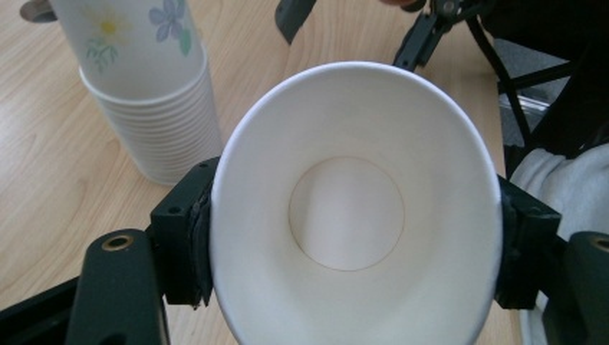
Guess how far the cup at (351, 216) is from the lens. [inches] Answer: Its depth is about 4.6 in.
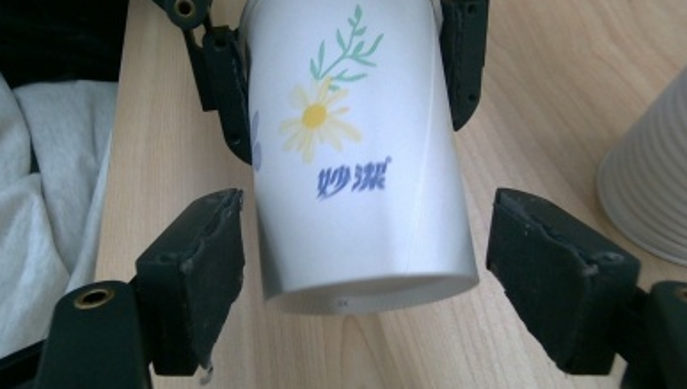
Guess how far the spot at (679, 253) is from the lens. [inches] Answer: Its depth is about 6.4 in.
